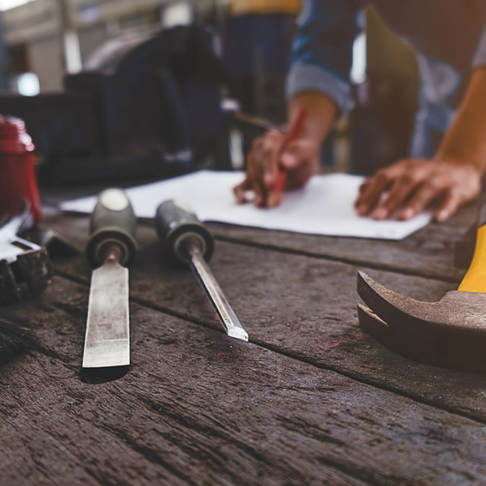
A grasp on the wood chisel located at (110, 281) requires a jaw opening of about 29 mm.
In the real scene, the white paper sheet located at (288, 216) and the red pencil located at (289, 140) are separated by 224 mm, point to point.
The distance between the lens and the wood chisel located at (110, 281) is 586 mm.
